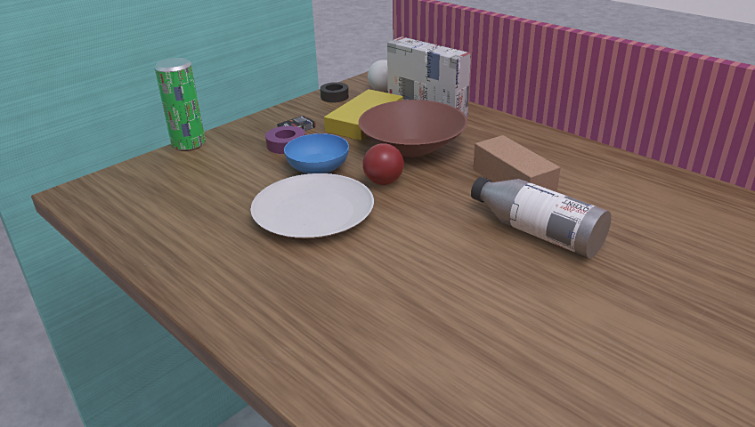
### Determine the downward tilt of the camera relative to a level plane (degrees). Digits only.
32

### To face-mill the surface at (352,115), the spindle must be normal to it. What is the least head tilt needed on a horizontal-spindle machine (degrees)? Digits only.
90

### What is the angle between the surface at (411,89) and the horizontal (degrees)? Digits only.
90

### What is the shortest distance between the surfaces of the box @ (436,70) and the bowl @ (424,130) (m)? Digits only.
0.03

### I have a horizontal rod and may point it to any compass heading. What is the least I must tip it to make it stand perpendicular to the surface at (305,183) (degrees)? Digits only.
64

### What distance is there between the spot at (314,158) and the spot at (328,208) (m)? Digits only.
0.14

